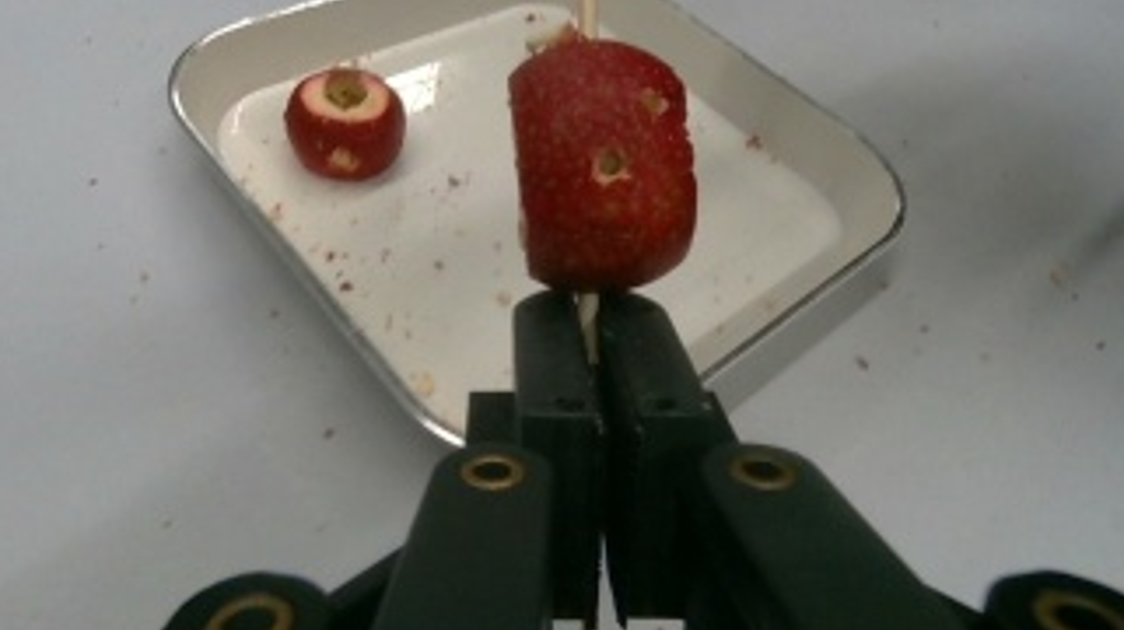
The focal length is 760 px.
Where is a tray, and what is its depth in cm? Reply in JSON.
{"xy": [397, 246], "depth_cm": 18.2}
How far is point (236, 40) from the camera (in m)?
0.20
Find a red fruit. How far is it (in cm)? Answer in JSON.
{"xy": [604, 155], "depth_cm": 7.7}
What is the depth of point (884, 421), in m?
0.17
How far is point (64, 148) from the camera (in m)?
0.19
